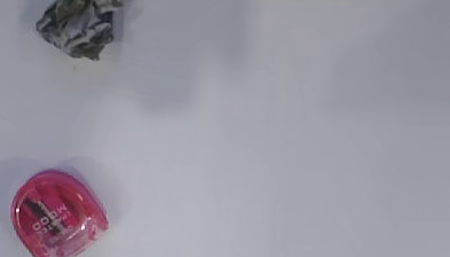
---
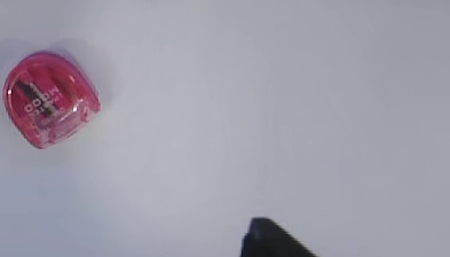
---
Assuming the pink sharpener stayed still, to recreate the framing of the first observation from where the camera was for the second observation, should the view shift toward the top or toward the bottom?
toward the top
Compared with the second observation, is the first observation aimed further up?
yes
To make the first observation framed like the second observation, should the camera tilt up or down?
down
